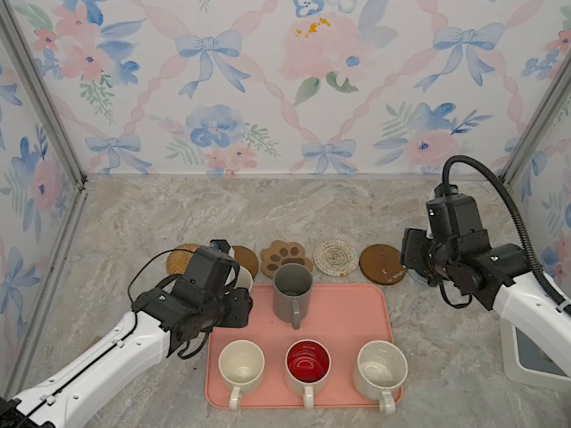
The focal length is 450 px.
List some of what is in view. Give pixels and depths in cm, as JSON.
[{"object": "scratched round wooden coaster", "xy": [381, 263], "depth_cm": 105.0}, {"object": "cork paw print coaster", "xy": [274, 256], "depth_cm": 106.3}, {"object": "red interior mug", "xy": [308, 362], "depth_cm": 88.3}, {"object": "white grey tissue box", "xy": [518, 352], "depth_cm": 85.9}, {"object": "grey mug", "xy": [293, 282], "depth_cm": 90.9}, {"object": "pink plastic tray", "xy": [343, 318], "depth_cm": 95.9}]
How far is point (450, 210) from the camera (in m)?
0.622
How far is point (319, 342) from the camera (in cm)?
84.1
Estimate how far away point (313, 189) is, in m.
1.209
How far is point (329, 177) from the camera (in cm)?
125.8
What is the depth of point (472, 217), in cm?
61.9
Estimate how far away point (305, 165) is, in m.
1.237
